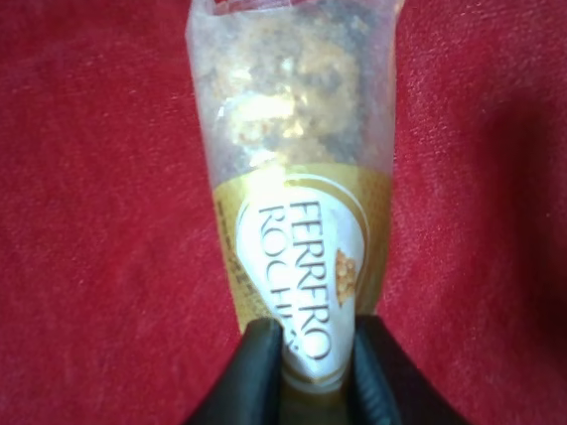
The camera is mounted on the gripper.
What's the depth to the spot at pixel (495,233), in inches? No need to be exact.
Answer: 11 in
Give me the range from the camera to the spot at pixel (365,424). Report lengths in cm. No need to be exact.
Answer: 8 cm
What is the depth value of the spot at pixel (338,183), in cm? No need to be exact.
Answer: 10 cm
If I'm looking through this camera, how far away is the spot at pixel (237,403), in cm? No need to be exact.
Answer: 7 cm
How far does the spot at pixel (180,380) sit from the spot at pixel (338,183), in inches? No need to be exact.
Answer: 9 in
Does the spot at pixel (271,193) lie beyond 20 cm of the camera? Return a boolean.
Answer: false
